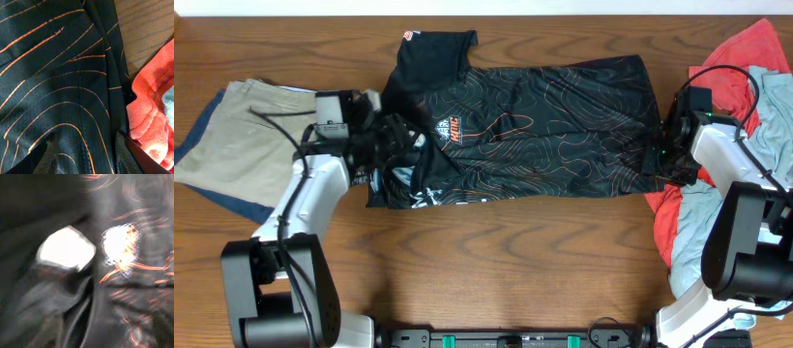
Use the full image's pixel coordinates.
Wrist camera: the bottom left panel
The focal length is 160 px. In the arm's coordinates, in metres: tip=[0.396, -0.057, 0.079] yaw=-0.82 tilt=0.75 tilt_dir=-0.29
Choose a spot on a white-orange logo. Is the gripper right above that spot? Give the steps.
White-orange logo: at (118, 246)
Where the gripper would land: (54, 286)
Gap right in the image ~ 0.090 m
Gap up in the image ~ 0.041 m
Image right, in the arm's axes = (cos(yaw), sin(yaw)) = (cos(-0.82), sin(-0.82)) = (0.682, -0.731)
Image up, in the arm's axes = (-sin(yaw), cos(yaw)) = (0.731, 0.682)
Move = gap right * image right + gap up * image up = 0.090 * (0.682, -0.731) + 0.041 * (0.731, 0.682) = (0.091, -0.038) m
Goal = tip + move = (0.396, -0.057) + (0.091, -0.038) = (0.487, -0.095) m
Distance to move = sqrt(0.091**2 + (-0.038)**2) = 0.099 m
Lined up (within 0.02 m)? 0.099 >= 0.02, so no
